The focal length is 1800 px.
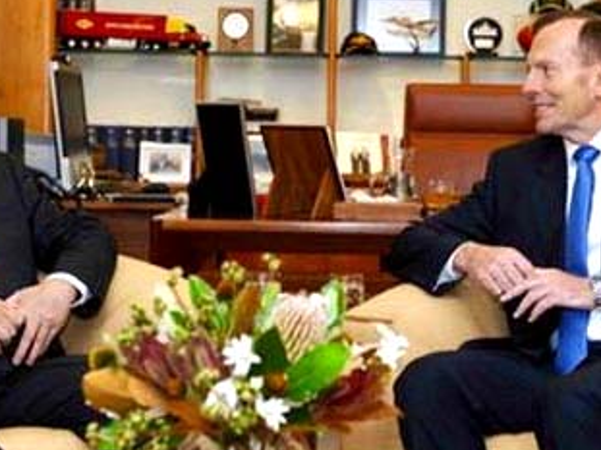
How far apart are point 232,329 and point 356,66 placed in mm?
5287

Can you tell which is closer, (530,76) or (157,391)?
(157,391)

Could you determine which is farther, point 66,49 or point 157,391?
point 66,49

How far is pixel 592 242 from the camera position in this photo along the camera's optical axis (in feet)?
11.7

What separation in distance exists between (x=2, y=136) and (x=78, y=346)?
140 cm

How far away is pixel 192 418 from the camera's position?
2179 mm

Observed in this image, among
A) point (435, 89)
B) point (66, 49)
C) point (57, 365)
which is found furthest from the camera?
point (66, 49)

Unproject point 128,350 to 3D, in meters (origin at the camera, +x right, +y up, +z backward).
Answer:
(-0.21, -0.16, -2.24)

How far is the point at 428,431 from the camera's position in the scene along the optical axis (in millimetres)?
3361

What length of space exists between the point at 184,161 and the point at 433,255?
3759mm

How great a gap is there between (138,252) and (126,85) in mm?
2914

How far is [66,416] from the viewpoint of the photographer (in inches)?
132

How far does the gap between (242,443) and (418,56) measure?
532cm

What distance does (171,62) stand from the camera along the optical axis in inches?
295

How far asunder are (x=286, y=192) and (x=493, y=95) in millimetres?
1244

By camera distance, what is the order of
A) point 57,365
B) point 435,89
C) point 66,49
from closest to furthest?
1. point 57,365
2. point 435,89
3. point 66,49

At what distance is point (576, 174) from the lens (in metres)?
3.62

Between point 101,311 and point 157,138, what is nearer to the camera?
point 101,311

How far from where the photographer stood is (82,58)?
7.44 m

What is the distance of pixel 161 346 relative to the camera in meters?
2.23

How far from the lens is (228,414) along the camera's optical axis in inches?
84.8

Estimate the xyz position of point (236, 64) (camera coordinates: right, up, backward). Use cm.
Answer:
(-27, 67, -750)

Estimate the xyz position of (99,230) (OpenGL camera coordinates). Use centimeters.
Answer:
(-42, -1, -373)
